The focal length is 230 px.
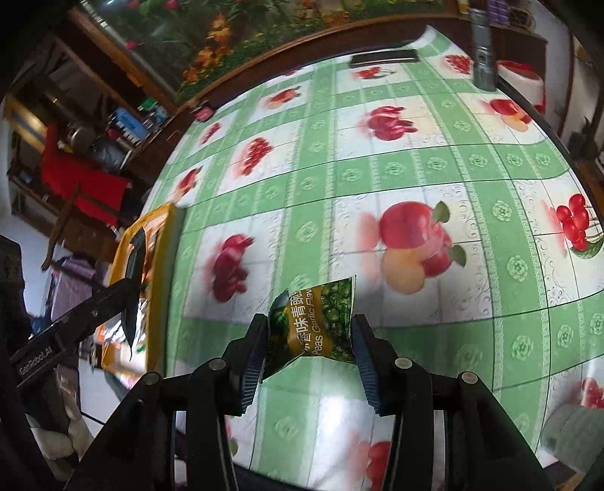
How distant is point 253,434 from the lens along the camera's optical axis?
0.174 m

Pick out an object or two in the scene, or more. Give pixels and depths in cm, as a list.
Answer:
- green garlic-pea packet (317,321): 11.4 cm

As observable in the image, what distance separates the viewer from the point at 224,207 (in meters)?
0.323

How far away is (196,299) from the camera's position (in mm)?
273

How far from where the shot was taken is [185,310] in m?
0.275

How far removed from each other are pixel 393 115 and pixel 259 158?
0.214 meters

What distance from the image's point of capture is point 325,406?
16.5 cm

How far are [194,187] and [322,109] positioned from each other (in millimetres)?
280

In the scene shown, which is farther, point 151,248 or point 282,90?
point 282,90

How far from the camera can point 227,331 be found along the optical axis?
233 mm

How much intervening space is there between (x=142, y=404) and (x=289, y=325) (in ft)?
0.256

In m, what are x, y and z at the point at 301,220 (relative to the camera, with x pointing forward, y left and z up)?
(0.251, 0.007, 0.044)

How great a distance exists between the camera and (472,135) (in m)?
0.201

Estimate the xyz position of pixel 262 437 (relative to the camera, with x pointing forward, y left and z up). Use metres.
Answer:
(0.170, 0.043, -0.168)

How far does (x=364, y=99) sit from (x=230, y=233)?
29.9 centimetres

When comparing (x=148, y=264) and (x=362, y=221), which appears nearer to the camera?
(x=362, y=221)

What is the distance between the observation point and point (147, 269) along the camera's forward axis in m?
0.325

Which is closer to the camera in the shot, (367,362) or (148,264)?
(367,362)
